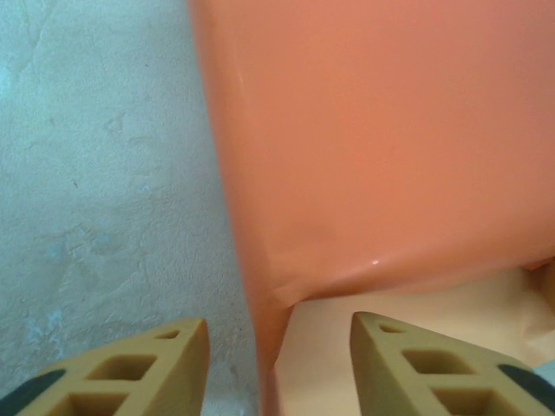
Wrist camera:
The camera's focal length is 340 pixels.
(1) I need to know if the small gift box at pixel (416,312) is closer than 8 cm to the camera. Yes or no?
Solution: no
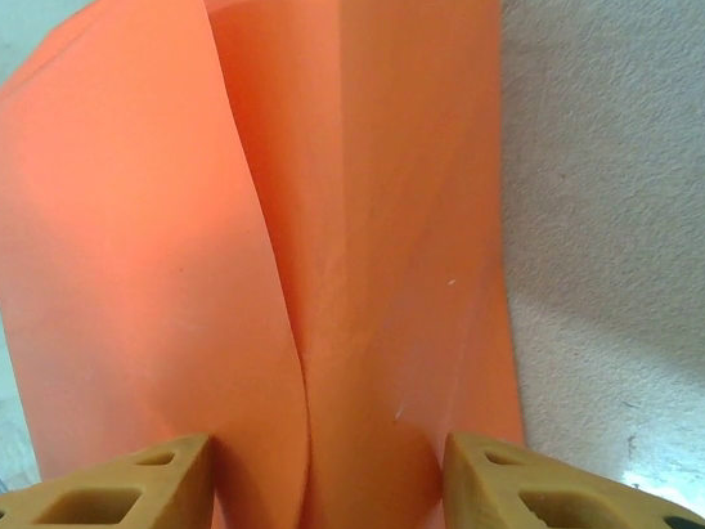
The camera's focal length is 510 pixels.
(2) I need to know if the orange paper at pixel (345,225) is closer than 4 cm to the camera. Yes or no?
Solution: no
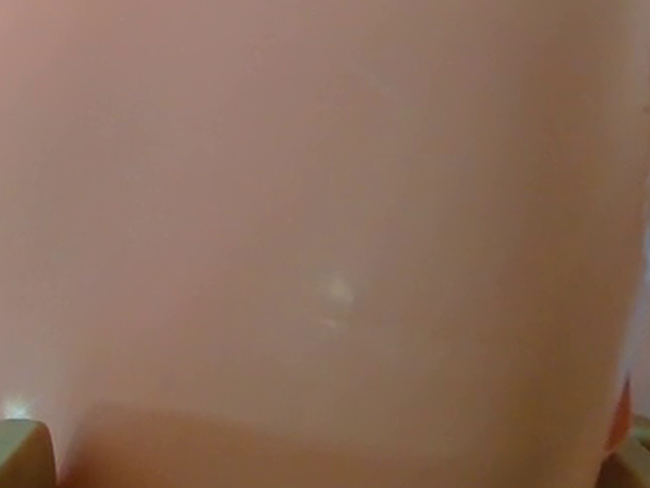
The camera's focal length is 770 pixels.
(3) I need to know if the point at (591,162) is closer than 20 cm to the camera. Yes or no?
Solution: yes
